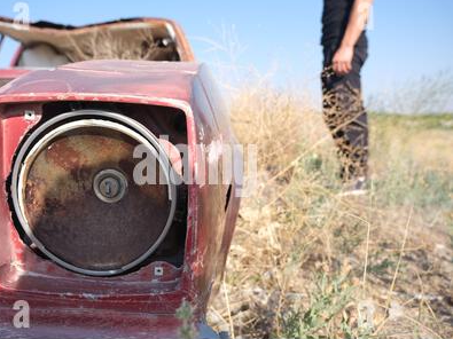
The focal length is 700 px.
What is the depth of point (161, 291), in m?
1.967
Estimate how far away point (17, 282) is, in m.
2.035
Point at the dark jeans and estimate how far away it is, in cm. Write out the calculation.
Pixel: (346, 112)
Edge pixels: (335, 44), (353, 178)
Span in the image = √((353 - 335)² + (178 - 44)²) = 135 px
Actual span ≈ 80.0 cm
Distance = focal length × actual span / span in the image = 700 × 80.0 / 135 = 414.8 cm
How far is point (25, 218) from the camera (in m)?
2.047
